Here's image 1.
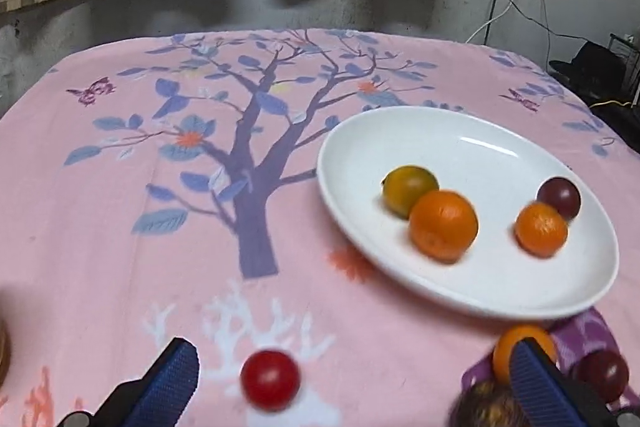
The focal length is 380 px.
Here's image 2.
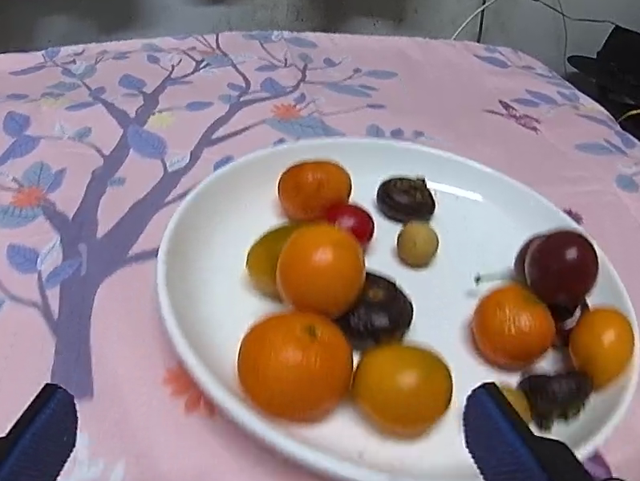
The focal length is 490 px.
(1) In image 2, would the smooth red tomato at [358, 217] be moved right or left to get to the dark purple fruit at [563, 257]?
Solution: right
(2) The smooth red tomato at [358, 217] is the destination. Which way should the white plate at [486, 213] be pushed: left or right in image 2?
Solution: left
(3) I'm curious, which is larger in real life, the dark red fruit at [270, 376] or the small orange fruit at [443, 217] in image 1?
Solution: small orange fruit
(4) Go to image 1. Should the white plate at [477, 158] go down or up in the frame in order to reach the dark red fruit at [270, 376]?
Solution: down
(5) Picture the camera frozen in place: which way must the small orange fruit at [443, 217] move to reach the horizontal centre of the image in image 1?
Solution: left
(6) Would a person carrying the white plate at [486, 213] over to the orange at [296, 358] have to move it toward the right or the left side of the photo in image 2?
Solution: left
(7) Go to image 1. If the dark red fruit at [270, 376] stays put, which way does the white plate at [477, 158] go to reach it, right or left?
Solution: left
